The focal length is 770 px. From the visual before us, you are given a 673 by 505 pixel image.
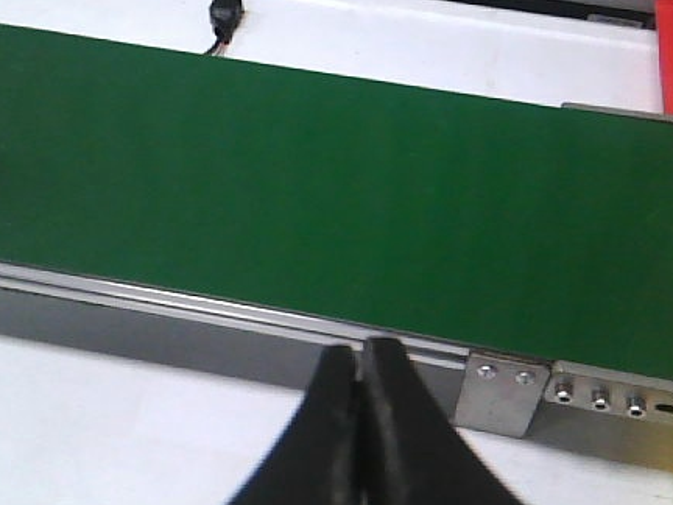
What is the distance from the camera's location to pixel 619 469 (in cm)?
35.8

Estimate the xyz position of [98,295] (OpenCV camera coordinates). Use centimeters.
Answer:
(-10.4, 1.8, 34.1)

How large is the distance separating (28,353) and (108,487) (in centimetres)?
8.4

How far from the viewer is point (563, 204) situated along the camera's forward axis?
357 millimetres

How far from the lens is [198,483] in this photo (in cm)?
35.7

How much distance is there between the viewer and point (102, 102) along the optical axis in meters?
0.395

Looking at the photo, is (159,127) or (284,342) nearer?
(284,342)

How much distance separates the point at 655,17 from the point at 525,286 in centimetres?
27.8

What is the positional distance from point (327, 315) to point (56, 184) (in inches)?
5.75

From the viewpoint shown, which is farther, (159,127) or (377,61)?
(377,61)

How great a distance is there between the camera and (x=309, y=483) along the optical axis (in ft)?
0.255

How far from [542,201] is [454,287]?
0.066m

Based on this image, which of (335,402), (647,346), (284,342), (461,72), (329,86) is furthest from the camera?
(461,72)

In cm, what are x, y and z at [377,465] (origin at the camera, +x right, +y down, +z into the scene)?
(0.5, 2.3, 8.8)

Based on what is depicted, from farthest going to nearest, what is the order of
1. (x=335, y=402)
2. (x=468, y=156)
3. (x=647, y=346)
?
(x=468, y=156), (x=647, y=346), (x=335, y=402)

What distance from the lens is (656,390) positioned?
0.305 metres

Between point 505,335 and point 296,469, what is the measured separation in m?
0.249

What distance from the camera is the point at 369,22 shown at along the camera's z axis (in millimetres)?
545

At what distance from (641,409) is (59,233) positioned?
25.8cm

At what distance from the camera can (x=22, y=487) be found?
0.356 meters

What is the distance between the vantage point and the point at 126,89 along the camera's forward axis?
1.315 ft

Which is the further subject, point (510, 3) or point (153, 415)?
point (510, 3)

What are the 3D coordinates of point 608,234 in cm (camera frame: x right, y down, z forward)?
(12.4, -0.8, 34.8)
